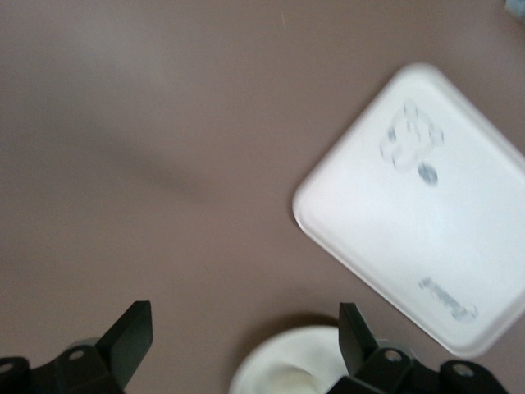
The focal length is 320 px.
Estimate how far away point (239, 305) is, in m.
0.374
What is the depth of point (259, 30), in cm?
32.7
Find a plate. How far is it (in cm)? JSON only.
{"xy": [287, 366], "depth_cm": 38.5}
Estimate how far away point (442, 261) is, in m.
0.374
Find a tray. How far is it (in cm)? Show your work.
Position in the image: (385, 222)
Edges: (375, 291), (506, 138)
Size in the image = √((506 - 375)² + (291 - 138)²) = 201 px
Actual size ≈ 22.9 cm
Depth = focal length · actual size / size in the image = 320 · 22.9 / 201 = 36.5 cm
